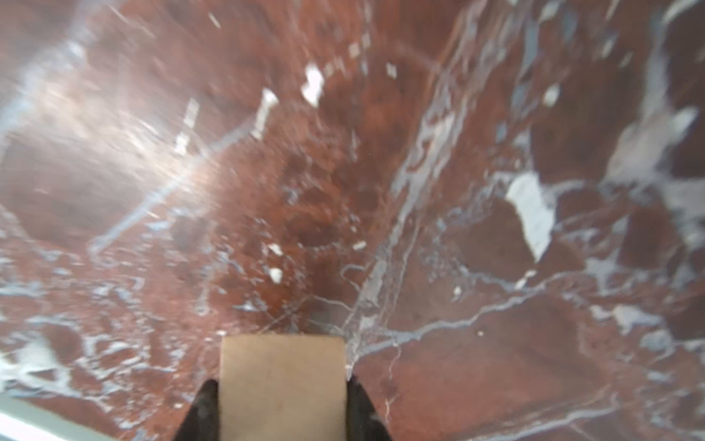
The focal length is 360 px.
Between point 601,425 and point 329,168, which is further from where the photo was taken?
point 601,425

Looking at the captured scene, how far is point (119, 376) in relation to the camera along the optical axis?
0.121 metres

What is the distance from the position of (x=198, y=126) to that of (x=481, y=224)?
87 millimetres

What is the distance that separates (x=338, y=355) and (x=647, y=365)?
0.397 feet

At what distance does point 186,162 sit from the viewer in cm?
9.5

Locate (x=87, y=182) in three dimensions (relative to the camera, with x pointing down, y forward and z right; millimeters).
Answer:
(-10, 92, -77)

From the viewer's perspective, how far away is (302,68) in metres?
0.091

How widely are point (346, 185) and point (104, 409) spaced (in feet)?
0.398

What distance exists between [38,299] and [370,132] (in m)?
0.118

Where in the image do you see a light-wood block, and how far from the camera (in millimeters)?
[284,409], 85 millimeters

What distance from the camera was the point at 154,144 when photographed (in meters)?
0.091

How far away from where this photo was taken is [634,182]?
0.397 ft

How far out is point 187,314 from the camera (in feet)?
0.378

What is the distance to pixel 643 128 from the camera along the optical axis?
0.114 metres

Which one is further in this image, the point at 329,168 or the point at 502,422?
the point at 502,422

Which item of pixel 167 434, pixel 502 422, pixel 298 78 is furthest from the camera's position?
pixel 502 422

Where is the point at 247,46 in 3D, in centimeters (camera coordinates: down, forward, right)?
(-4.2, 8.6, -2.7)

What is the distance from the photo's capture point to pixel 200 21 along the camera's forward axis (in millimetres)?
81
